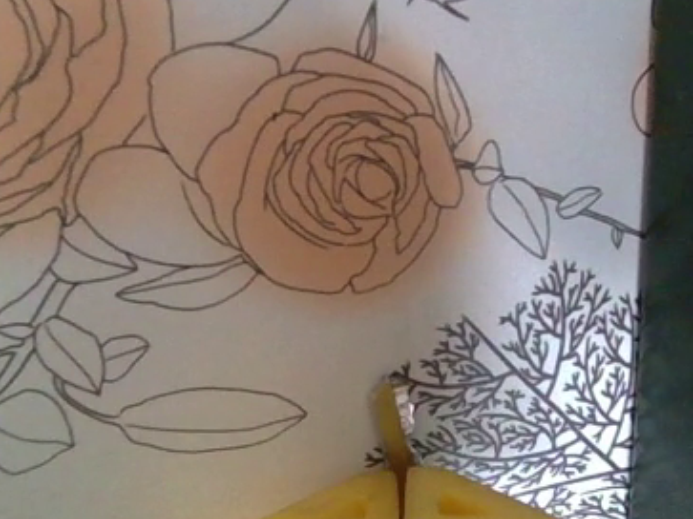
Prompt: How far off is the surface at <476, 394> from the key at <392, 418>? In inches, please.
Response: About 0.4 inches.

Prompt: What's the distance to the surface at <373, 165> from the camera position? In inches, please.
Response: About 3.2 inches.

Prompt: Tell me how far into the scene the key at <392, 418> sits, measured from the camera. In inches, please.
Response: About 3.6 inches.

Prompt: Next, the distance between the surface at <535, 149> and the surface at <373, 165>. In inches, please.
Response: About 0.8 inches.

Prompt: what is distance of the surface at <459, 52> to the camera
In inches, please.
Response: About 3.1 inches.

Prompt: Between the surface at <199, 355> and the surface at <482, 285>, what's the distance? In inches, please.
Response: About 1.3 inches.

